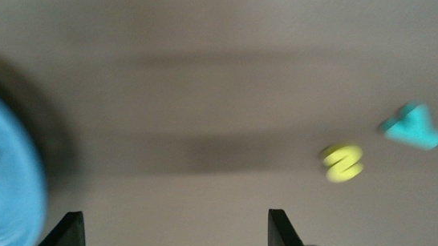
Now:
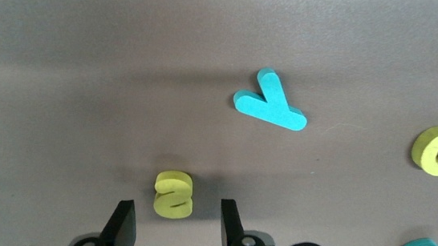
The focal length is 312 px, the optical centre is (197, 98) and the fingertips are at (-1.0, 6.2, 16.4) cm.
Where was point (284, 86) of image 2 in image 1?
[430, 113]
